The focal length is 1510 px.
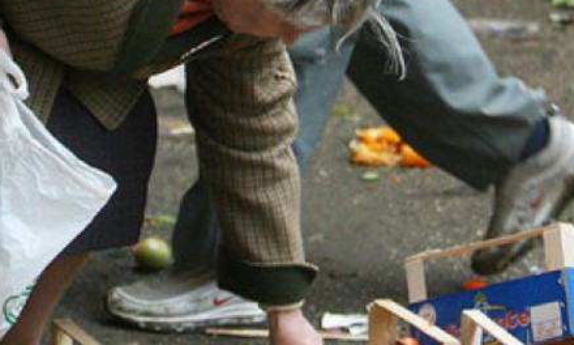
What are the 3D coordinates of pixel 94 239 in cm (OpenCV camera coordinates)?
(-38, 13, 294)

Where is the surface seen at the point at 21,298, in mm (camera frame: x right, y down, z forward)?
(-474, 225, 2688)

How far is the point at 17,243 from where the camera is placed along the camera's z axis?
2.65m

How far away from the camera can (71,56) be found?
272 cm

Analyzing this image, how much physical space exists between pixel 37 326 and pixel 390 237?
1421 millimetres

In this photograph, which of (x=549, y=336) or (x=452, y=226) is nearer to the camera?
(x=549, y=336)

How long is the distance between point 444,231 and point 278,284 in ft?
4.75

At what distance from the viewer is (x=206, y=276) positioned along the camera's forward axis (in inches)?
150

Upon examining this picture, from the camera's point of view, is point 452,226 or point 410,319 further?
point 452,226

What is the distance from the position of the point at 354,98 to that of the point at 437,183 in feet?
3.05

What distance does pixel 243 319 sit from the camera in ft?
12.3

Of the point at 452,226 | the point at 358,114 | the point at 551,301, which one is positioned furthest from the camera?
the point at 358,114

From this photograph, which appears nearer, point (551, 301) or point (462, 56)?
point (551, 301)

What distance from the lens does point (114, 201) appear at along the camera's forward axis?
2961mm

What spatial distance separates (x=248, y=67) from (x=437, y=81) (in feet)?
3.13

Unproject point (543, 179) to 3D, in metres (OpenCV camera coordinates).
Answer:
(0.66, 0.02, 3.91)

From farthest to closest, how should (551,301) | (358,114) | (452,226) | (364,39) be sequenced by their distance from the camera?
1. (358,114)
2. (452,226)
3. (364,39)
4. (551,301)

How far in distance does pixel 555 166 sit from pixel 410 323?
3.77 feet

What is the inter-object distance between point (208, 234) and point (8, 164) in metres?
1.14

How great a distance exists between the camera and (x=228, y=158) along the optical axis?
2983mm

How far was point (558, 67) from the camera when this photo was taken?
19.1 feet

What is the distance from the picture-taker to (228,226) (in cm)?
304

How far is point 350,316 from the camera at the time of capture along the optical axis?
12.5 feet
